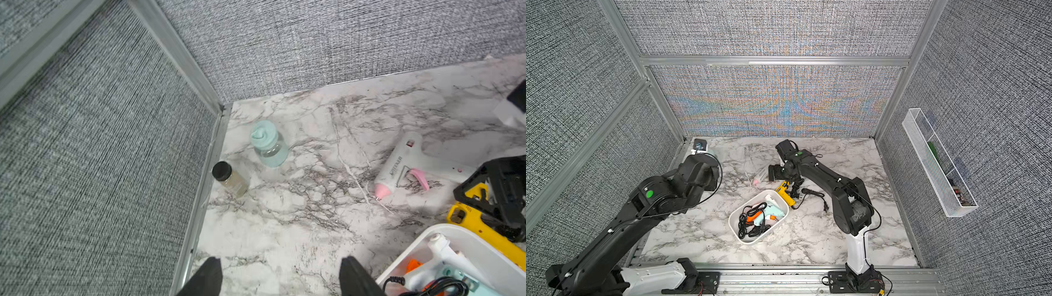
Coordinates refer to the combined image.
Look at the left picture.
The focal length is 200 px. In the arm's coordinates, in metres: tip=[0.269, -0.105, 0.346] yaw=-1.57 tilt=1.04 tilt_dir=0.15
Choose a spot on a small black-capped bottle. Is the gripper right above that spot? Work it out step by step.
Small black-capped bottle: pixel (229, 176)
Where the gripper would land: (321, 279)
Error right in the image ≈ -0.175 m
Error up in the image ≈ 0.183 m
Image right, in the arm's axes = (cos(yaw), sin(yaw)) = (cos(-1.57), sin(-1.57)) = (0.001, -1.000)
Image up, in the arm's axes = (-sin(yaw), cos(yaw)) = (1.000, 0.001)
Move = error right × image right + error up × image up = -0.175 × (0.001, -1.000) + 0.183 × (1.000, 0.001) = (0.183, 0.175) m
Target = tip + move = (0.269, -0.105) + (0.183, 0.175) = (0.452, 0.070) m
Length of the move = √(0.183² + 0.175²) = 0.253 m
Lined up (within 0.02 m)? 0.253 ≥ 0.02, so no
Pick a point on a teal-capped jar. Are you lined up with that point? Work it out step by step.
Teal-capped jar: pixel (267, 144)
Where the gripper would land: (321, 279)
Error right in the image ≈ -0.086 m
Error up in the image ≈ 0.246 m
Image right, in the arm's axes = (cos(yaw), sin(yaw)) = (cos(-1.57), sin(-1.57)) = (0.001, -1.000)
Image up, in the arm's axes = (-sin(yaw), cos(yaw)) = (1.000, 0.001)
Move = error right × image right + error up × image up = -0.086 × (0.001, -1.000) + 0.246 × (1.000, 0.001) = (0.246, 0.086) m
Target = tip + move = (0.269, -0.105) + (0.246, 0.086) = (0.515, -0.019) m
Length of the move = √(0.246² + 0.086²) = 0.261 m
Lined up (within 0.02 m)? 0.261 ≥ 0.02, so no
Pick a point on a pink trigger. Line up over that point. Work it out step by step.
Pink trigger: pixel (422, 179)
Where the gripper would land: (321, 279)
Error right in the image ≈ 0.214 m
Error up in the image ≈ 0.159 m
Image right, in the arm's axes = (cos(yaw), sin(yaw)) = (cos(-1.57), sin(-1.57)) = (0.001, -1.000)
Image up, in the arm's axes = (-sin(yaw), cos(yaw)) = (1.000, 0.001)
Move = error right × image right + error up × image up = 0.214 × (0.001, -1.000) + 0.159 × (1.000, 0.001) = (0.159, -0.214) m
Target = tip + move = (0.269, -0.105) + (0.159, -0.214) = (0.428, -0.319) m
Length of the move = √(0.159² + (-0.214)²) = 0.267 m
Lined up to begin with (within 0.02 m)? 0.267 ≥ 0.02, so no
